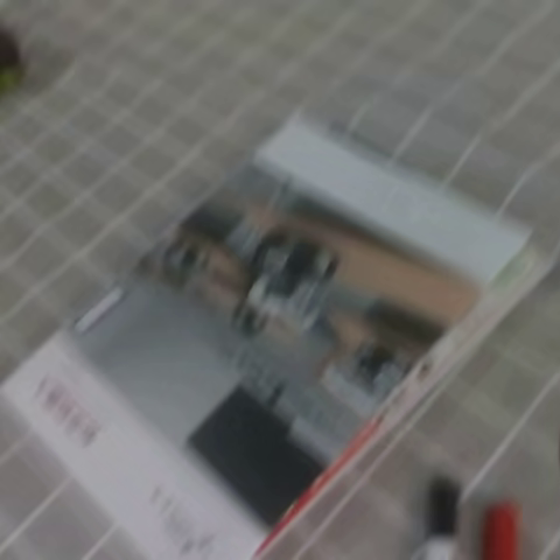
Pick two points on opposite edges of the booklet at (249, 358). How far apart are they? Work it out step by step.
Actual span: about 31.6 cm
Edge pixels: (97, 498), (440, 185)
Apparent span = sqrt((440 - 97)^2 + (498 - 185)^2) = 464 px
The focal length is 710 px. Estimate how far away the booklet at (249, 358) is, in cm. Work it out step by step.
Depth = focal length * actual span / apparent span = 710 * 31.6 / 464 = 48.4 cm
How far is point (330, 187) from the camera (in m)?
0.54
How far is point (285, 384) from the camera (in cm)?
43.0
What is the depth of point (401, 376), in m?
0.42
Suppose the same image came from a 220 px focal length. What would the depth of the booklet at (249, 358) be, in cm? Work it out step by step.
Depth = focal length * actual span / apparent span = 220 * 31.6 / 464 = 15.0 cm
